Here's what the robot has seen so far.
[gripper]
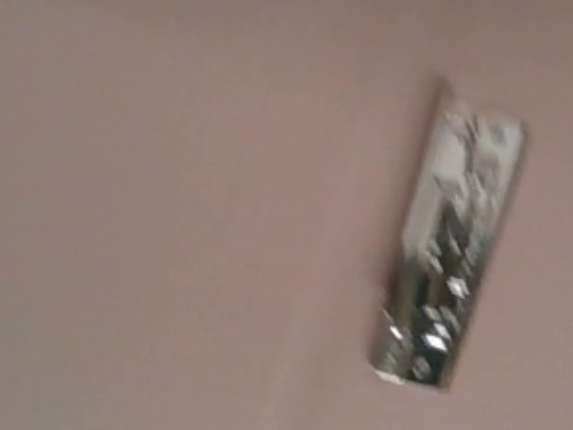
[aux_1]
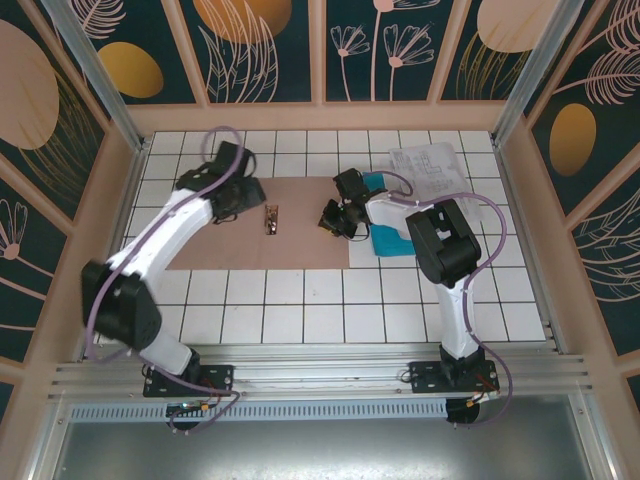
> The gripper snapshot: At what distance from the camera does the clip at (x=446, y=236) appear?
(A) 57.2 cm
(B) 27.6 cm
(B)
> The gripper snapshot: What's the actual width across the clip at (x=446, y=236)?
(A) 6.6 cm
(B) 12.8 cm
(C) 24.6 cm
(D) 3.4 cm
(D)
